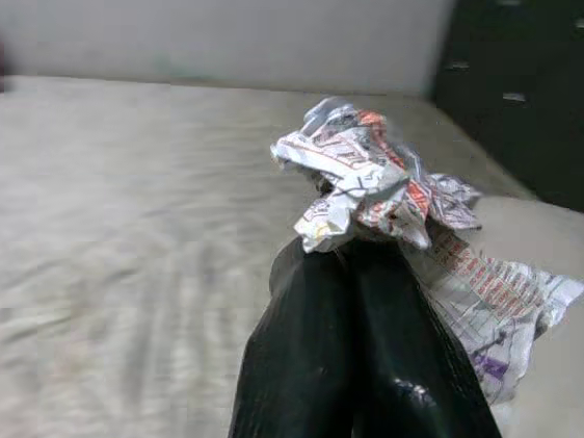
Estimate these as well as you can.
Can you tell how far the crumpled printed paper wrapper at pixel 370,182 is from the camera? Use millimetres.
78mm
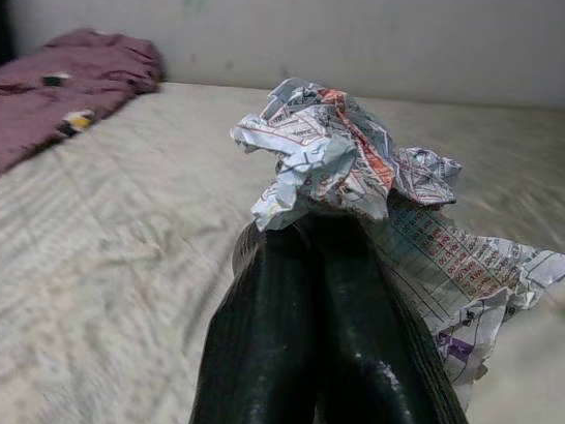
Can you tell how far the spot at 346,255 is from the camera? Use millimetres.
71mm
